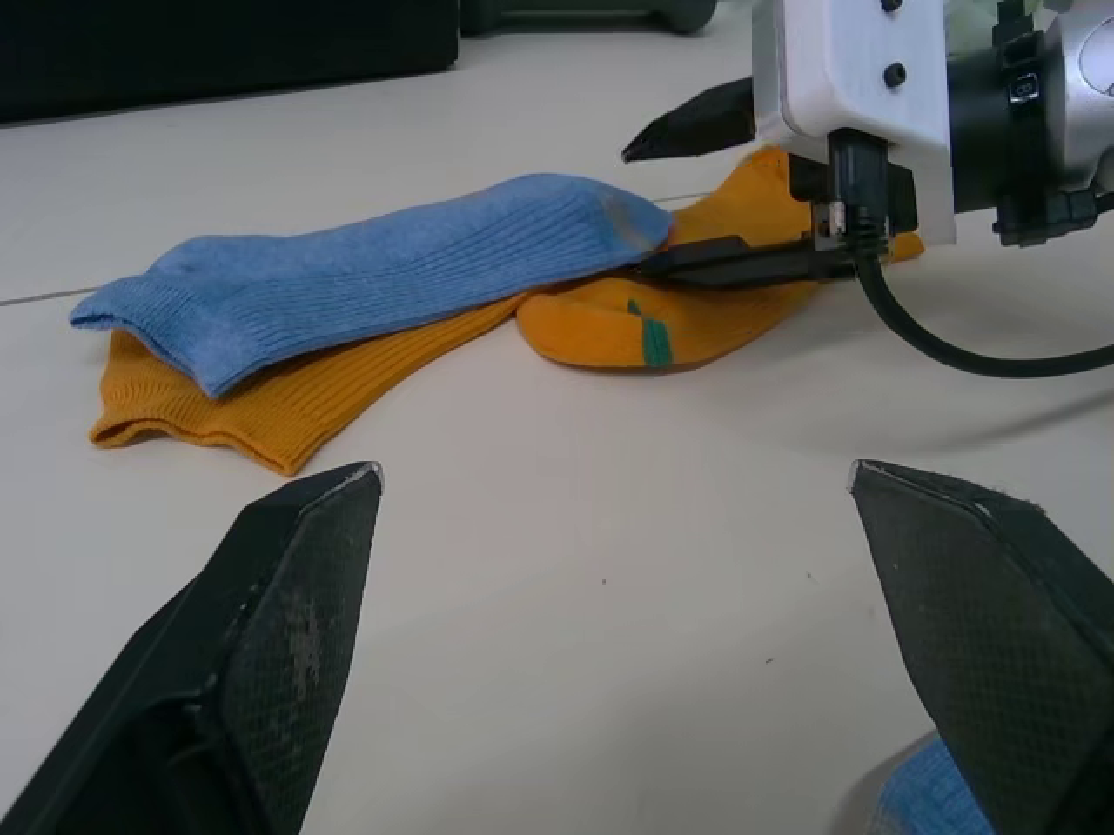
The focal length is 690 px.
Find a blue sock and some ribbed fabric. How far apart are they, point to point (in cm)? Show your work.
Blue sock: pixel (227, 308), depth: about 23.2 cm
Ribbed fabric: pixel (291, 407), depth: about 21.7 cm
Difference in the image plane: about 4.3 cm
Depth difference = 23.2 - 21.7 = 1.5 cm
Total distance = sqrt(difference in the image plane^2 + depth difference^2) = sqrt(4.3^2 + 1.5^2) = 4.6 cm
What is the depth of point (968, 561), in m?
0.072
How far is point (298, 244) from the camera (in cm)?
27.3
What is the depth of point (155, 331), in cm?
22.0
